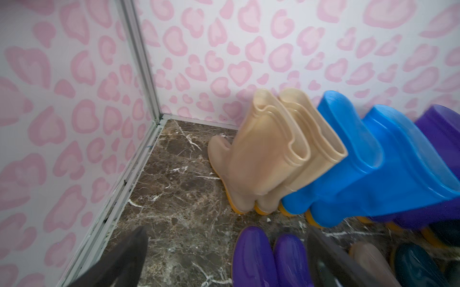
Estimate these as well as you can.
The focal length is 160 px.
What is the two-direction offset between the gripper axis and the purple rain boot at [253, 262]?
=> 0.057 meters to the right, then 0.257 meters down.
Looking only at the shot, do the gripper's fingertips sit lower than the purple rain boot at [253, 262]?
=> No.
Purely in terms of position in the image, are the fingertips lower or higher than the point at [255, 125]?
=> Lower.
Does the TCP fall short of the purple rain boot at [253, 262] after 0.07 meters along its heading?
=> Yes.
